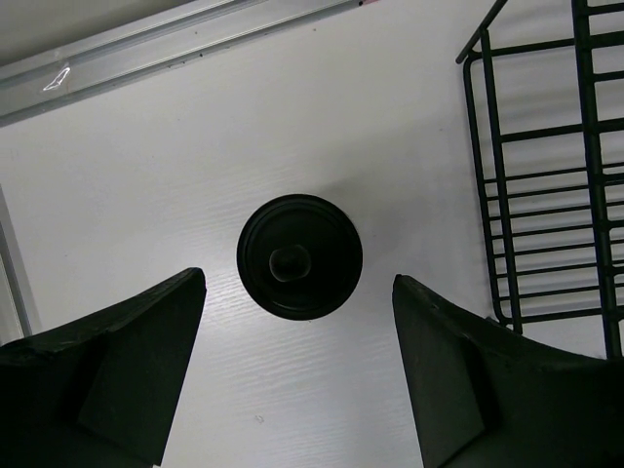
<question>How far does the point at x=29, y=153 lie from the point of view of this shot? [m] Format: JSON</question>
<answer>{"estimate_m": 0.309}</answer>
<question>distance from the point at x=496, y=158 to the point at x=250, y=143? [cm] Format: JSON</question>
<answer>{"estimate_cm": 17.4}</answer>
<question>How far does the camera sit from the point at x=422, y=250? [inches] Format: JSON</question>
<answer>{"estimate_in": 11.3}</answer>
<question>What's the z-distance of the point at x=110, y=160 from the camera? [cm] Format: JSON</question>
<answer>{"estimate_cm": 30.3}</answer>
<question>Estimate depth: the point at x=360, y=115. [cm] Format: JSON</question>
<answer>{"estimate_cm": 28.8}</answer>
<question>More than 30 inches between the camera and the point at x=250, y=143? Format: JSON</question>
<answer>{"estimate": false}</answer>
